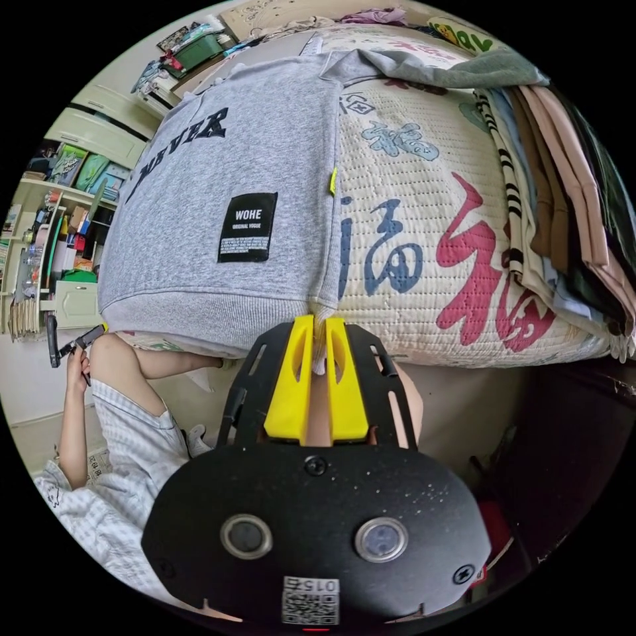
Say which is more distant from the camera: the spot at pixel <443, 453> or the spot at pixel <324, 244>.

the spot at pixel <443, 453>

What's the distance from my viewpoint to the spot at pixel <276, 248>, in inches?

approximately 7.2 inches

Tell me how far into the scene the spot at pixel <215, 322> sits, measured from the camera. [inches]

approximately 8.1 inches

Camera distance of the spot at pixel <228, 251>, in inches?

approximately 7.5 inches

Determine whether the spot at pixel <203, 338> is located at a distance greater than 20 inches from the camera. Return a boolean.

false

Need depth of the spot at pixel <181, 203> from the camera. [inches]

approximately 8.1 inches

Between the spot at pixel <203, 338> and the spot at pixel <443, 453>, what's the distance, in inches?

approximately 40.8 inches

